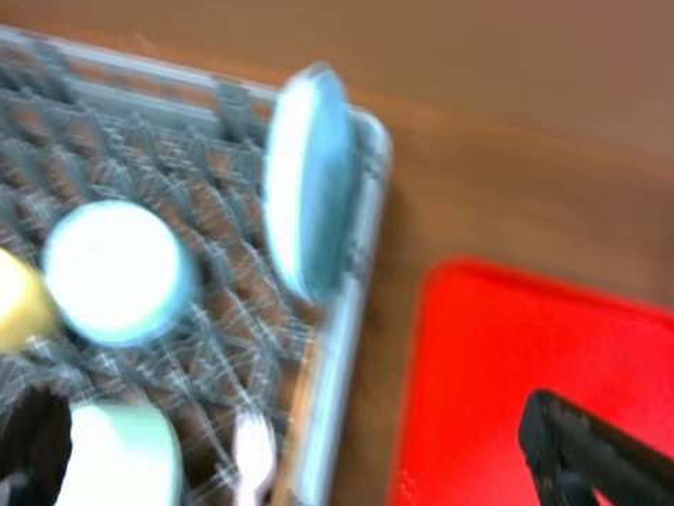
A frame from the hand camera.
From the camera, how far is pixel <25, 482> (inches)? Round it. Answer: 3
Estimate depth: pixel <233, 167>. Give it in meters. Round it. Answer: 0.49
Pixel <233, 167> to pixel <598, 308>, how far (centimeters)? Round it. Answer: 41
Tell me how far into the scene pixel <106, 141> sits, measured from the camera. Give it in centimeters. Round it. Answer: 45
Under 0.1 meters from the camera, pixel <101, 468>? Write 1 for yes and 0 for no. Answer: 0
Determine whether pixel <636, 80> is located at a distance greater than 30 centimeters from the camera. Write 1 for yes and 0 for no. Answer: 1
